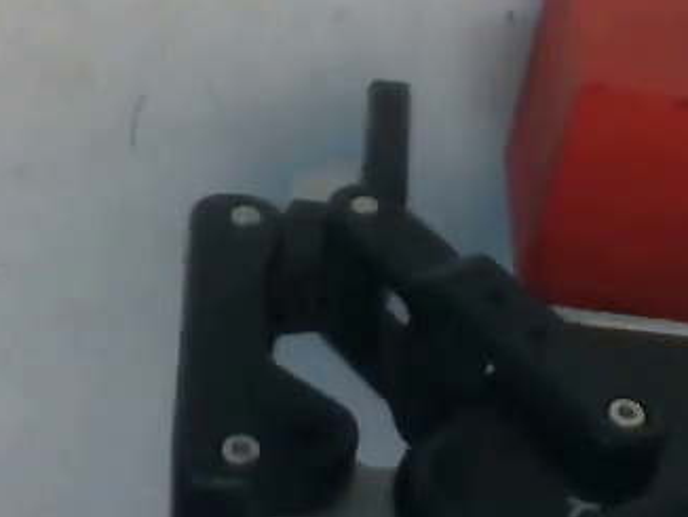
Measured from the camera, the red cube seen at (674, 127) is 207 mm away.
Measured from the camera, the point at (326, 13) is 259 mm away.
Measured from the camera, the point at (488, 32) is 260 mm away.
